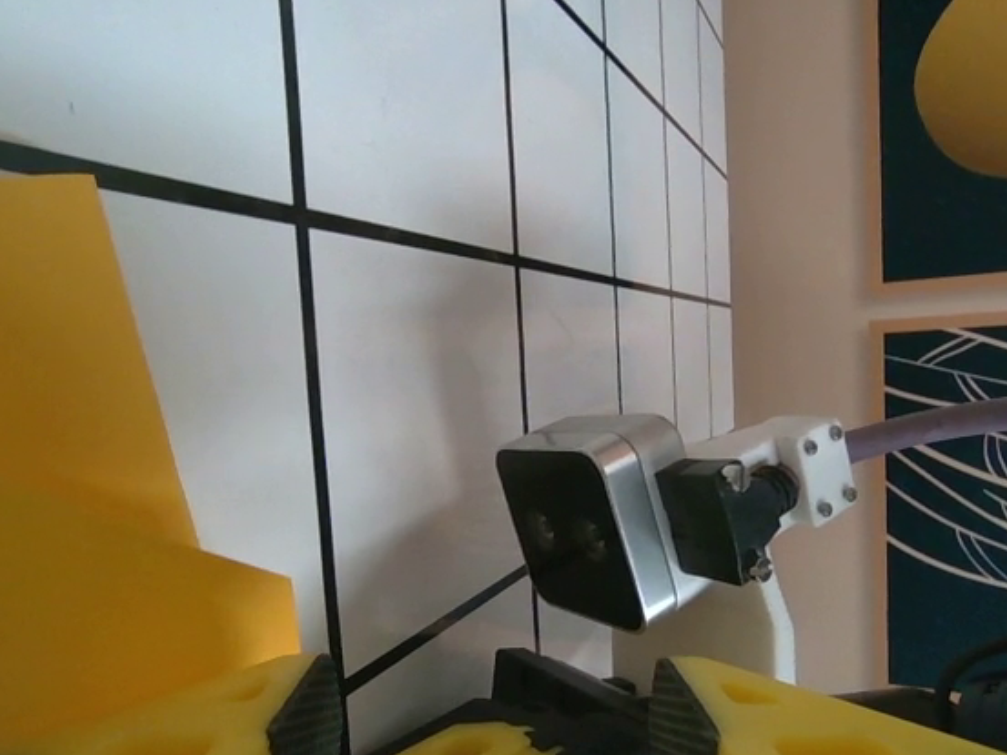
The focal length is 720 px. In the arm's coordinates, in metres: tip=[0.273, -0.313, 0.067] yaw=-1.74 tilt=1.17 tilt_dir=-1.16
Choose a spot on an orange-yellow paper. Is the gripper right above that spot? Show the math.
Orange-yellow paper: pixel (28, 381)
Going straight down, the gripper lands at: (241, 649)
Offset right in the image ≈ -0.030 m
Offset up in the image ≈ 0.040 m
Image right, in the arm's axes = (cos(yaw), sin(yaw)) = (cos(-1.74), sin(-1.74)) = (-0.168, -0.986)
Image up, in the arm's axes = (-sin(yaw), cos(yaw)) = (0.986, -0.168)
Move = offset right × image right + offset up × image up = -0.030 × (-0.168, -0.986) + 0.040 × (0.986, -0.168) = (0.044, 0.023) m
Goal = tip + move = (0.273, -0.313) + (0.044, 0.023) = (0.317, -0.290) m
Length of the move = √(0.044² + 0.023²) = 0.050 m
Lined up (within 0.02 m)? 0.050 ≥ 0.02, so no
